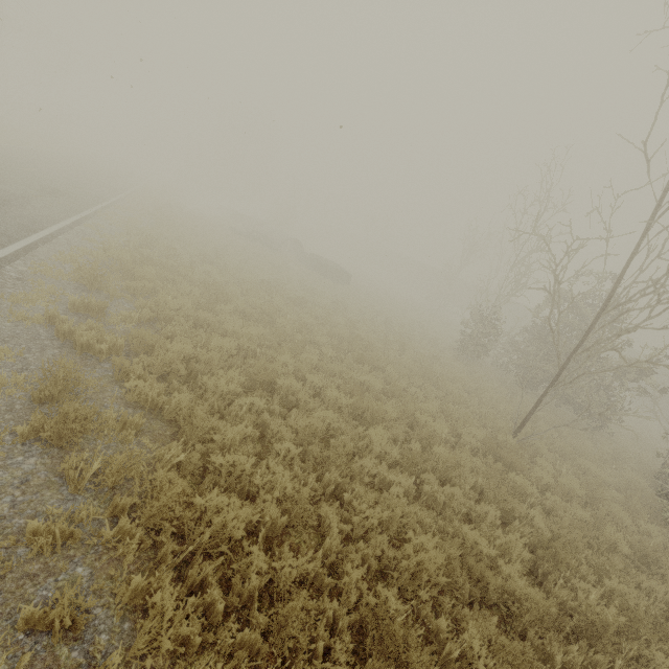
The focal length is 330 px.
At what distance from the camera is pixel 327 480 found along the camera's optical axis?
17.7ft

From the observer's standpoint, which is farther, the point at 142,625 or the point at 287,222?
the point at 287,222

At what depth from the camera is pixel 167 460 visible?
4559 millimetres

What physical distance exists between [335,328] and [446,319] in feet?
95.3

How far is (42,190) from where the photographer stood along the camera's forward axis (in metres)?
14.6

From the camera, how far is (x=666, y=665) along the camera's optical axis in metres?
4.56

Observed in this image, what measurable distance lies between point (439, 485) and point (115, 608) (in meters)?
5.34

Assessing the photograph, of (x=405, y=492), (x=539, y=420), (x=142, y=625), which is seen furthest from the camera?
(x=539, y=420)

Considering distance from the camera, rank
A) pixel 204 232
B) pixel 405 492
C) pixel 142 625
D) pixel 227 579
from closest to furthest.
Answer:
pixel 142 625, pixel 227 579, pixel 405 492, pixel 204 232

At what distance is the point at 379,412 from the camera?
770 cm

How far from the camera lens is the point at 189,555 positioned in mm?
3688

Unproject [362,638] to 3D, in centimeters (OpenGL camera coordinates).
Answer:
(30, -334, -368)

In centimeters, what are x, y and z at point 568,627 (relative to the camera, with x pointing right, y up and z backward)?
(315, -396, -452)

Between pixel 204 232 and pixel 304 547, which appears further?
pixel 204 232

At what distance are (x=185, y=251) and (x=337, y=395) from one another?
11.7m

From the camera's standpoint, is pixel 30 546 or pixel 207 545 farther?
pixel 207 545

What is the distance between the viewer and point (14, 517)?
3191 mm

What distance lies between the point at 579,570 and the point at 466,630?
3.59 meters

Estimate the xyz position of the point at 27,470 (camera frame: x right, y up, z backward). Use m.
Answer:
(-3.34, -1.49, -3.64)

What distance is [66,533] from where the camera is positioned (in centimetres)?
316

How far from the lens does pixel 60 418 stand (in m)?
3.92

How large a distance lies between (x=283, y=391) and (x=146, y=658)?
488 centimetres
